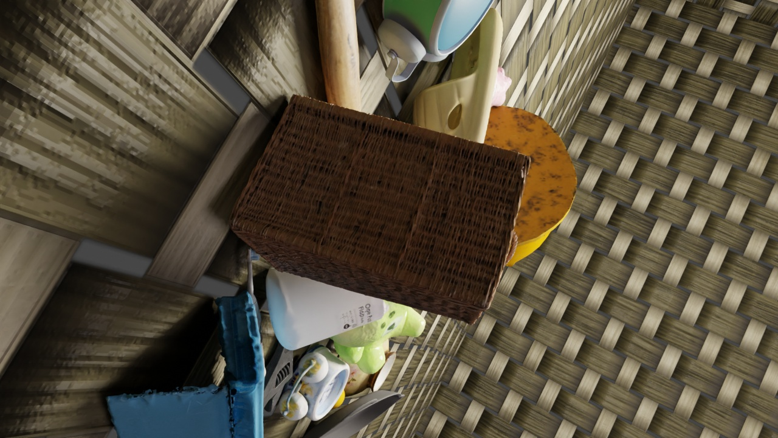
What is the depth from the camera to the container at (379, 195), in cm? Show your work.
Opposite edges: (250, 174), (510, 244)
Physical size across the line of sight ≈ 20.9 cm
Size in the image = sqrt((510 - 250)^2 + (244 - 174)^2) = 269 px
Focal length ≈ 560 px
Depth = focal length * physical size / size in the image = 560 * 20.9 / 269 = 43.5 cm
